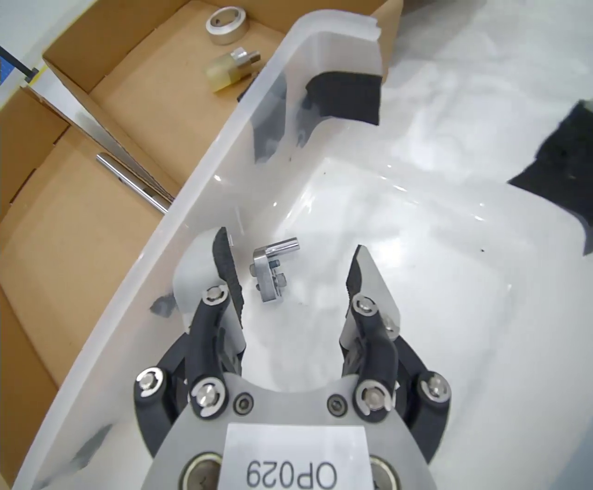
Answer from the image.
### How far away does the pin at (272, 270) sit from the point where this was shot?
16.3 cm

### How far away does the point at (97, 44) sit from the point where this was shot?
24.4 cm

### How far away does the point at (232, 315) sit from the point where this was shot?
8.4 cm

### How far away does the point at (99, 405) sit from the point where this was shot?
10.2 cm

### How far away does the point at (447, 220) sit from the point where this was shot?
16.4 cm

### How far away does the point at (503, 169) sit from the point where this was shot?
16.4 cm

